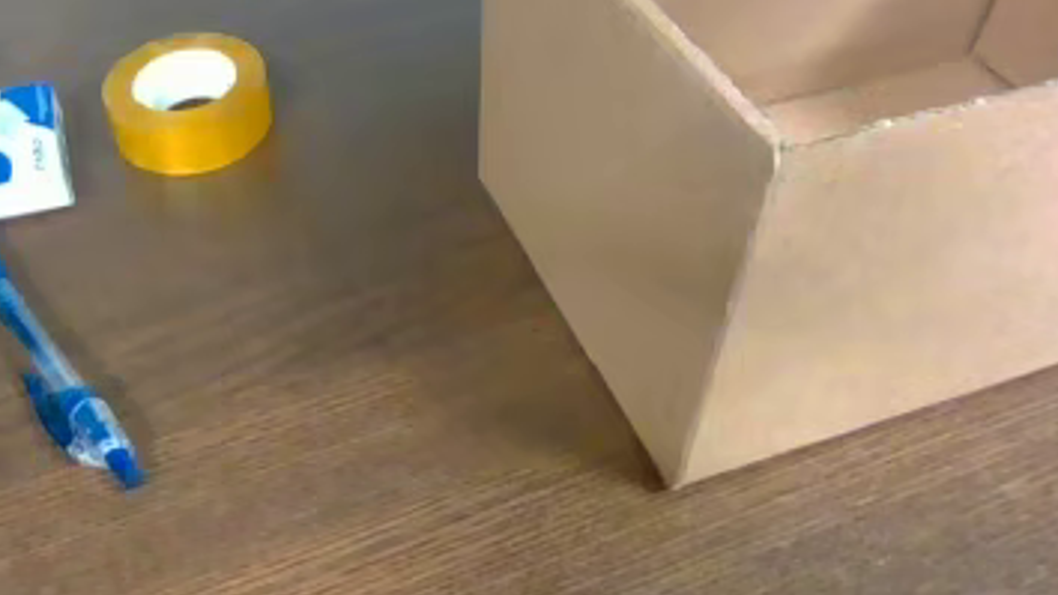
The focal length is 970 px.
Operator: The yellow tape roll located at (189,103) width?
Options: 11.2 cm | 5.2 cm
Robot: 5.2 cm
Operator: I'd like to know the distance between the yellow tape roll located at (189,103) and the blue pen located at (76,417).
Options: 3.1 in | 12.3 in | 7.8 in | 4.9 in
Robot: 4.9 in
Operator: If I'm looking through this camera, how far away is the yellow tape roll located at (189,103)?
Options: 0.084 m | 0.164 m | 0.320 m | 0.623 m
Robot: 0.320 m
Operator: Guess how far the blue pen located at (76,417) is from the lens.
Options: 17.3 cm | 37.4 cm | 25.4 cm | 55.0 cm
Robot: 25.4 cm
